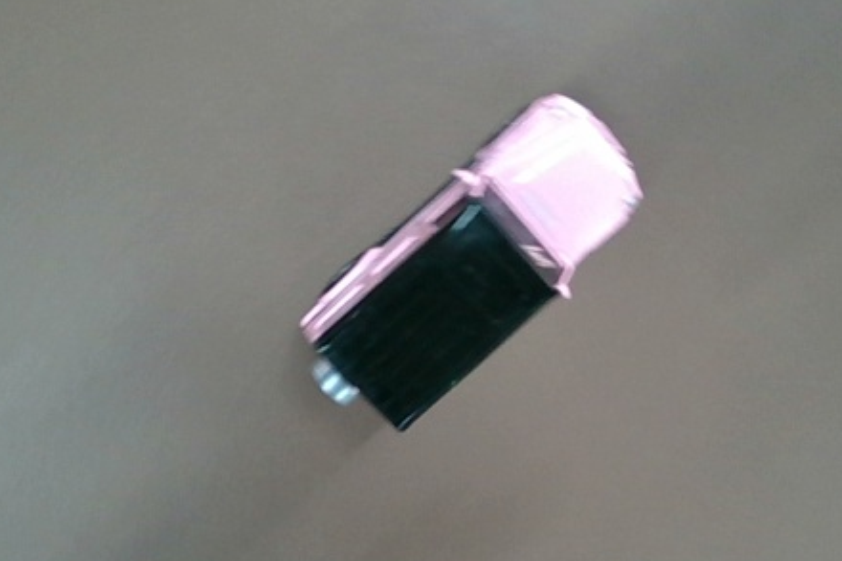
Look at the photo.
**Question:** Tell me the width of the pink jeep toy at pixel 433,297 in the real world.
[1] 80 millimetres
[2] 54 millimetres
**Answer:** [2] 54 millimetres

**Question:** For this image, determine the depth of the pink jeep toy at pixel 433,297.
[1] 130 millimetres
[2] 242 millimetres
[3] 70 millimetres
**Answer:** [2] 242 millimetres

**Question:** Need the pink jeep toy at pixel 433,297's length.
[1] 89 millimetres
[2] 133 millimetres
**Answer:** [2] 133 millimetres

